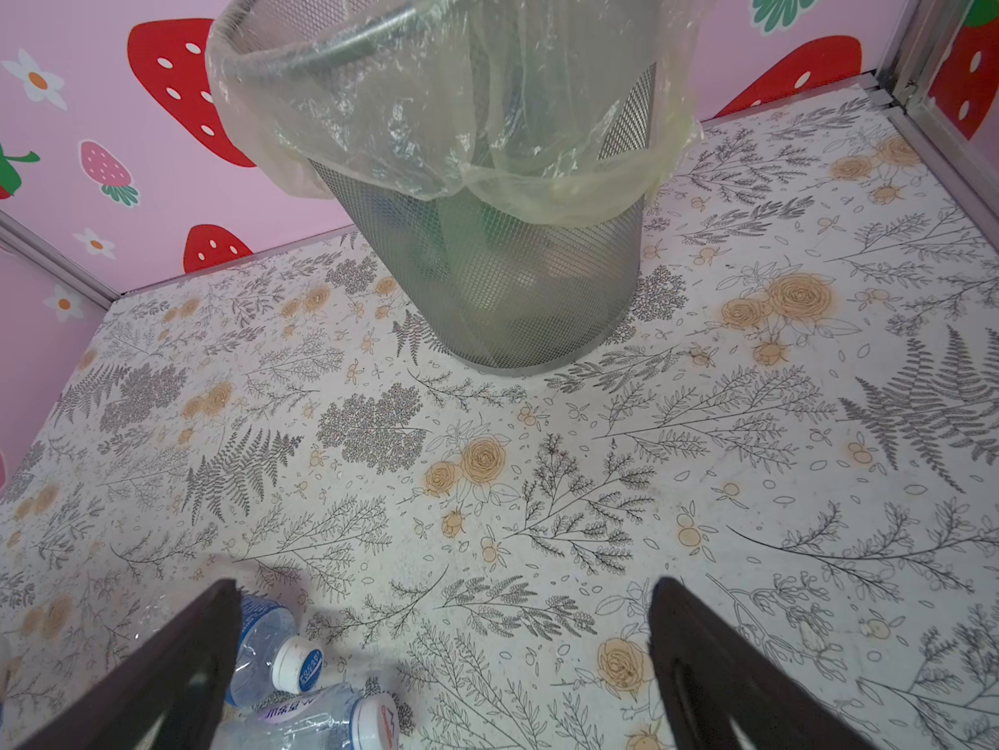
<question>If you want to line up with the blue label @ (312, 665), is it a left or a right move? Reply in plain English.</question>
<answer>In this image, the blue label @ (312, 665) sits on the gripper's left.</answer>
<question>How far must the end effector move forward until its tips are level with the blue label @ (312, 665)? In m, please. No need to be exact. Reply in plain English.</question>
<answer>For the fingertips to be even with the blue label @ (312, 665), the arm must advance 0.12 m.</answer>
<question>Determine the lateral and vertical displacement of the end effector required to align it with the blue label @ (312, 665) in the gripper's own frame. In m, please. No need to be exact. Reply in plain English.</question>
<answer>The in-plane displacement from the gripper axis to the blue label @ (312, 665) amounts to 0.10 m to the left and 0.23 m down.</answer>
